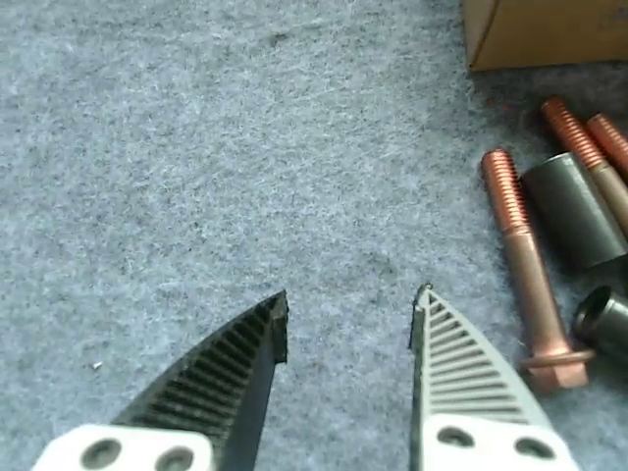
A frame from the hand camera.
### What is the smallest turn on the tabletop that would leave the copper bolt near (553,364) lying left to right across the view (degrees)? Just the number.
86

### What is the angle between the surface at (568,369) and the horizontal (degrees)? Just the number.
9

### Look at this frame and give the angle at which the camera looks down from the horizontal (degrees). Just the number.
75

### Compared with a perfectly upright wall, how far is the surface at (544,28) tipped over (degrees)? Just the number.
1

